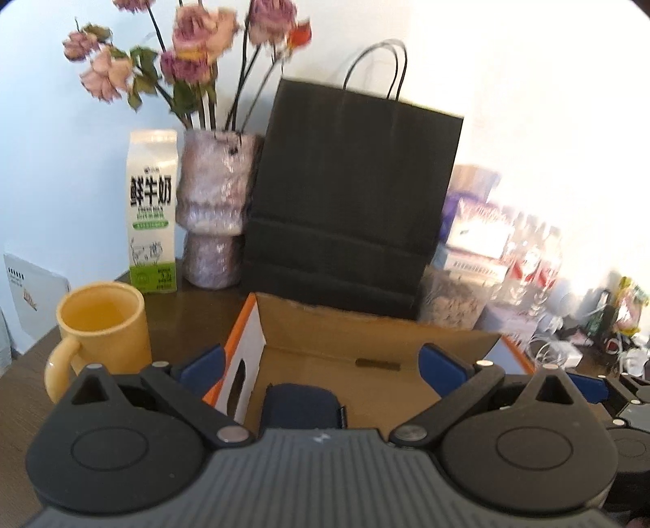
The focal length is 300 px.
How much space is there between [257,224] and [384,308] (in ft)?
0.727

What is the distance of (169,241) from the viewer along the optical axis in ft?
1.281

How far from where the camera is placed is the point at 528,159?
1.461ft

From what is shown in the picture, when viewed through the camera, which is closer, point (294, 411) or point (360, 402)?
point (294, 411)

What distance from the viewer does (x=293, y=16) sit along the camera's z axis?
0.812ft

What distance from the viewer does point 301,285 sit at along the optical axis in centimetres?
44.1

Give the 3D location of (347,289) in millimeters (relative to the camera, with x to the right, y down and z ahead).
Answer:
(36, 27, 437)

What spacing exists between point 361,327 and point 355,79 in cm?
38.4

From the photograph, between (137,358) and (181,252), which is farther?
(181,252)

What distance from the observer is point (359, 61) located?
407 millimetres

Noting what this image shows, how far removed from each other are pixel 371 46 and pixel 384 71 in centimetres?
5.0

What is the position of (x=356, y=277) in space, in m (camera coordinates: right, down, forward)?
(0.048, 0.009, 0.431)

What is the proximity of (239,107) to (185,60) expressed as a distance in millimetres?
183

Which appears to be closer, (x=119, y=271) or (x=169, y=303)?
(x=169, y=303)

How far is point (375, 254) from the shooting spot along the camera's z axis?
0.415m

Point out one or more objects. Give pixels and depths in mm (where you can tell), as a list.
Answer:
- navy pouch [301, 406]: 247 mm
- milk carton [152, 211]: 359 mm
- open cardboard box [378, 341]: 352 mm
- yellow mug [102, 325]
- black paper bag [349, 203]: 395 mm

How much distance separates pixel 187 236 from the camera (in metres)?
0.443

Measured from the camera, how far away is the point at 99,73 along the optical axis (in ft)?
0.734
